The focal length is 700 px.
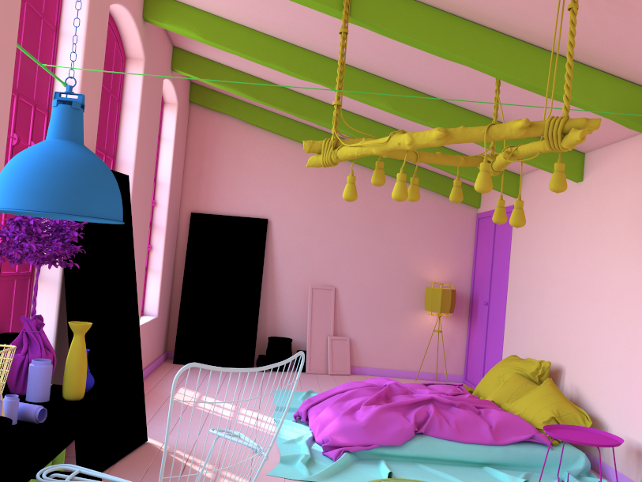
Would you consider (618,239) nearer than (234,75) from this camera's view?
Yes

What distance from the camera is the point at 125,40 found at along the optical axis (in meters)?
6.88

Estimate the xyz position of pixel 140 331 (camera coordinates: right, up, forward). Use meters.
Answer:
(-2.12, -1.06, 8.21)

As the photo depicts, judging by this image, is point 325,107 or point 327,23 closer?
point 327,23

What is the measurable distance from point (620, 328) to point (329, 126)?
4.26 metres

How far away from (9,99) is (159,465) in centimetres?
286

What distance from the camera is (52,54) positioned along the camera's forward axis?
16.4ft

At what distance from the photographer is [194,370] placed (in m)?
9.51

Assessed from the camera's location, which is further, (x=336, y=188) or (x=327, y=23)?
(x=336, y=188)

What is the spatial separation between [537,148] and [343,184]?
6.51 m

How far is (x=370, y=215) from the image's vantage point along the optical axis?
10607 millimetres

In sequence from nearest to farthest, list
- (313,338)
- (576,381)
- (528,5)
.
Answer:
(528,5) < (576,381) < (313,338)

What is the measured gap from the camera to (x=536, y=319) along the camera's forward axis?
7.93 m

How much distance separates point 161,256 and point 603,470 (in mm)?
5914

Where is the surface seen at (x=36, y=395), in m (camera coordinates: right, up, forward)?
(-1.38, -0.75, 3.37)

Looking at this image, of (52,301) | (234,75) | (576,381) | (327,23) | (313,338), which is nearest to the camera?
(52,301)

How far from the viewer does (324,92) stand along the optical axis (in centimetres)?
828

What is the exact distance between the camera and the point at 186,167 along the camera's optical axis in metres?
10.5

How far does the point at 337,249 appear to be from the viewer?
1057 centimetres

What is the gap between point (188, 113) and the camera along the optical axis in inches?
410

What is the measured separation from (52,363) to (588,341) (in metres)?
4.91

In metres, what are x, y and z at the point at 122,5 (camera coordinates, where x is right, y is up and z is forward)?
(-1.73, 2.04, 6.04)

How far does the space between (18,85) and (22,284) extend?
136 cm
